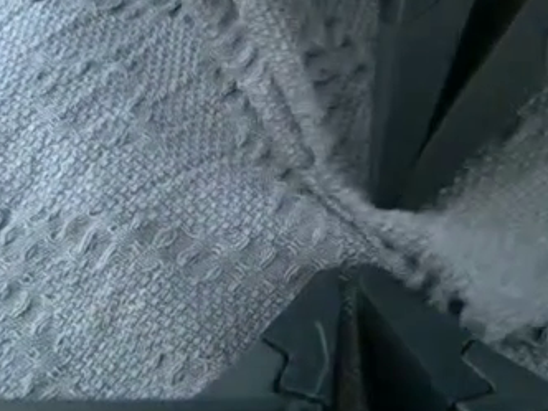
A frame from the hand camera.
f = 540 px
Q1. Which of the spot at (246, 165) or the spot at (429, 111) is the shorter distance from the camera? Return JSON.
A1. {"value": "spot at (429, 111)"}

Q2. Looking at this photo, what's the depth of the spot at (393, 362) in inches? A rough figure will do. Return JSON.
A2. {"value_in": 3}

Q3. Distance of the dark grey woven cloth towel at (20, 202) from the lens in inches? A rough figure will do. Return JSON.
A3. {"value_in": 5}

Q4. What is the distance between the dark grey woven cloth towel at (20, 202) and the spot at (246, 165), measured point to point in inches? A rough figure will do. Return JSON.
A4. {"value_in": 2}

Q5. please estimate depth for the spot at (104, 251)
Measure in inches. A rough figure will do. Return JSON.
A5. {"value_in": 5}

